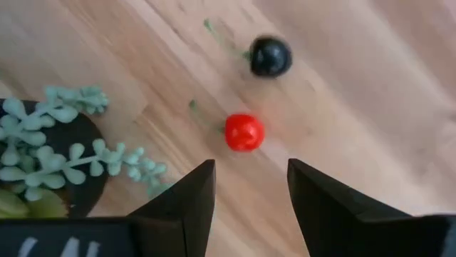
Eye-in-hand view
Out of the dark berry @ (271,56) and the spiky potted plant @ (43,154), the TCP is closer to the dark berry.
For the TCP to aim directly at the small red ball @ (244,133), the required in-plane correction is 0.3 centimetres to the left and 0.3 centimetres up.
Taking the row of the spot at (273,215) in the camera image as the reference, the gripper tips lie above it.
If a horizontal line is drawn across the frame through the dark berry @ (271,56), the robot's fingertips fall below it.
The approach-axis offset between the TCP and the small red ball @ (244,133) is 3.5 centimetres.
